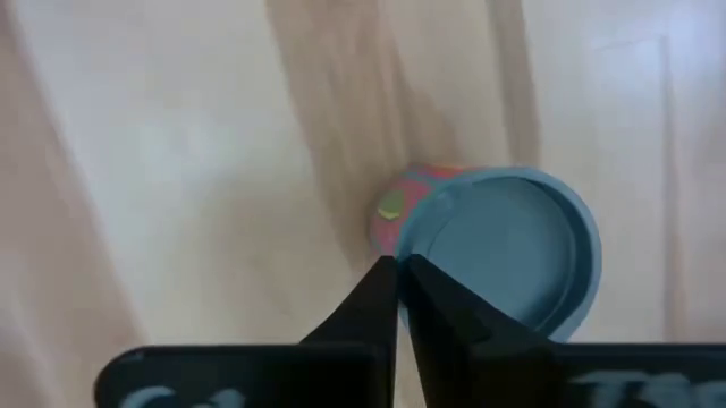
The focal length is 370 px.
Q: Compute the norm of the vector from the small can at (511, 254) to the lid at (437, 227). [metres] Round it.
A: Roughly 0.03 m in a straight line.
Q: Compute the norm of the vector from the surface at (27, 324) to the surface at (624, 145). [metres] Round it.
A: Roughly 0.28 m in a straight line.
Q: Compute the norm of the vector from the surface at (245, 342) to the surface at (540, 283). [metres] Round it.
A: Roughly 0.13 m in a straight line.
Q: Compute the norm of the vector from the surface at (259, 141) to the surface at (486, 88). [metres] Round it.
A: Roughly 0.10 m in a straight line.
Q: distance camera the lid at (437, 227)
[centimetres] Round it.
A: The camera is 12 cm from the lid at (437, 227).
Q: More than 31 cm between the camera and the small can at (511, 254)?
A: No.
